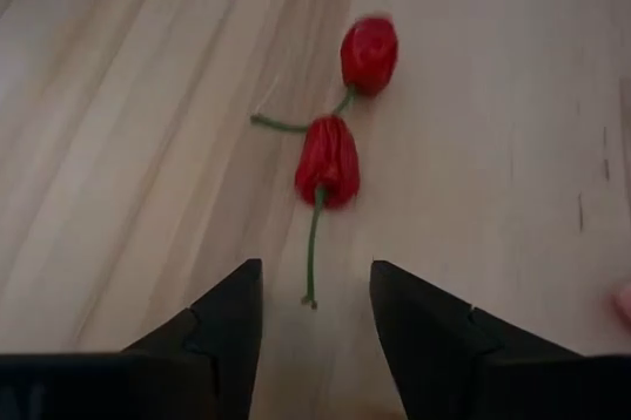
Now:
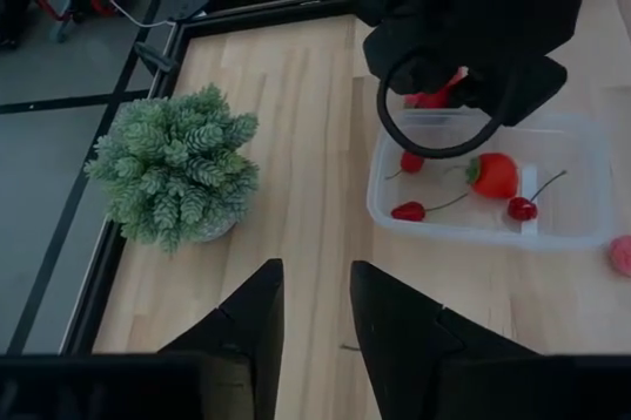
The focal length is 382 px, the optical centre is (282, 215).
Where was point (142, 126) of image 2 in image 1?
out of view
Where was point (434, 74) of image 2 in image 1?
moved
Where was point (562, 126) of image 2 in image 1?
out of view
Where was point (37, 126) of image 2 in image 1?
out of view
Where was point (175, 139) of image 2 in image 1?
out of view
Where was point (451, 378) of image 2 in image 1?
on the gripper
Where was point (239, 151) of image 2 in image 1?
out of view
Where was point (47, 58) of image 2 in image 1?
out of view
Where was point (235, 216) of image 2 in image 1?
out of view
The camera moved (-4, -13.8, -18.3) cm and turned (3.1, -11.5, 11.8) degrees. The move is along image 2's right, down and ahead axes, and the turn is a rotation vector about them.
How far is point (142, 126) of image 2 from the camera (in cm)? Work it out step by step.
Same point in image 1: out of view, so can't triangulate
Estimated depth ≈ 29.9 cm
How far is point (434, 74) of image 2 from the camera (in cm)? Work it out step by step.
Same point in image 1: it moved, so can't triangulate
Estimated depth ≈ 26.5 cm
